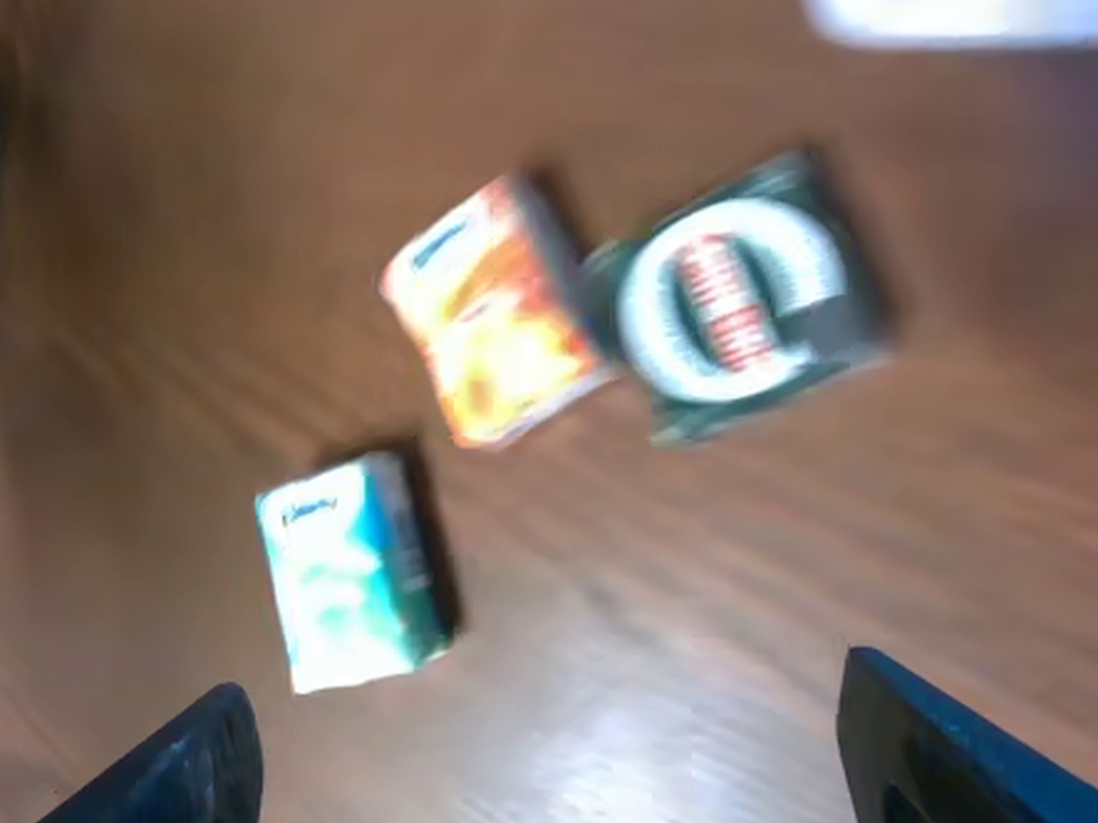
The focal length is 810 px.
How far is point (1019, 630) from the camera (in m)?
0.215
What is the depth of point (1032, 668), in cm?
21.4
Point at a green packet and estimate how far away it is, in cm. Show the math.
Pixel: (734, 298)
Opposite edges: (687, 209), (782, 399)
Apparent span = √((782 - 687)² + (399 - 209)²) = 212 px
Actual span ≈ 6.1 cm
Distance = focal length × actual span / apparent span = 810 × 6.1 / 212 = 23.3 cm
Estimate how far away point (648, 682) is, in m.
0.260
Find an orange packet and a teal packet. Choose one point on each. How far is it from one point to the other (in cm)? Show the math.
Orange packet: at (479, 276), depth ≈ 25.4 cm
Teal packet: at (338, 519), depth ≈ 27.8 cm
Difference across the image ≈ 9.3 cm
Depth difference = 27.8 - 25.4 = 2.4 cm
Straight-line distance = √(difference across the image² + depth difference²) = √(9.3² + 2.4²) = 9.6 cm
